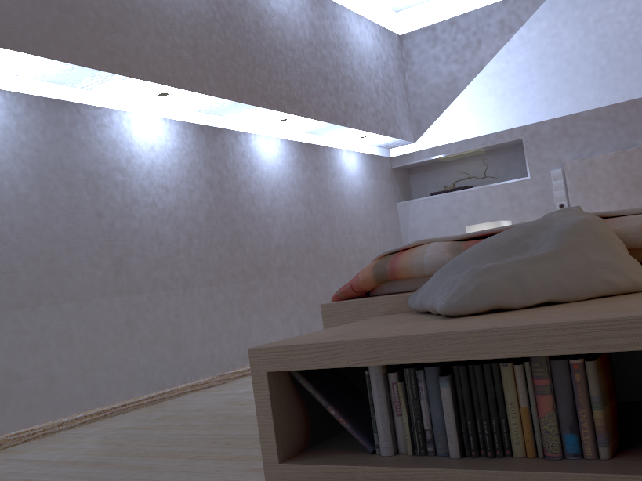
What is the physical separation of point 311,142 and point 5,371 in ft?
8.19

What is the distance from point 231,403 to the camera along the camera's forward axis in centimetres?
274

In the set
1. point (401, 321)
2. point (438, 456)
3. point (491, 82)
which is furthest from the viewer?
point (491, 82)

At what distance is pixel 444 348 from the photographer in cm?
126

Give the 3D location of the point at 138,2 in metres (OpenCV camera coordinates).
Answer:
(-0.78, -1.02, 2.99)

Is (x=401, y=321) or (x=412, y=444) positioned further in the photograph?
(x=401, y=321)

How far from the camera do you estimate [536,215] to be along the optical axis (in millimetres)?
4796

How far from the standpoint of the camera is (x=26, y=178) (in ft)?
8.70

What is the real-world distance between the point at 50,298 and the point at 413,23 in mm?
3636

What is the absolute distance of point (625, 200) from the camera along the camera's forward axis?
4403mm

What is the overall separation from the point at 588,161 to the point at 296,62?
2.00m

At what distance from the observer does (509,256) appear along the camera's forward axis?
5.49ft

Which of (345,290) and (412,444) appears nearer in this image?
(412,444)

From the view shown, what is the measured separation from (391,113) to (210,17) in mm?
1910

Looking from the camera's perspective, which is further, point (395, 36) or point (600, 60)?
point (395, 36)

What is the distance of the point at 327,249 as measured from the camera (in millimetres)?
4405

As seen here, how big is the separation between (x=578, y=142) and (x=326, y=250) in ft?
6.03

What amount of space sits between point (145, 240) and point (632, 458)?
237 cm

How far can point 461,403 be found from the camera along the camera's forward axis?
1.33 meters

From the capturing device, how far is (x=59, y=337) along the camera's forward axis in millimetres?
2664

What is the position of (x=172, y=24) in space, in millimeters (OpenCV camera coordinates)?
(-673, -975, 3152)

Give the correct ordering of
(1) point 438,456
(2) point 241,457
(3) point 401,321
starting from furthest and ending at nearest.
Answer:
(2) point 241,457
(3) point 401,321
(1) point 438,456

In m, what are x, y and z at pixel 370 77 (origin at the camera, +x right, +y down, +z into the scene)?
(0.34, -1.11, 4.78)
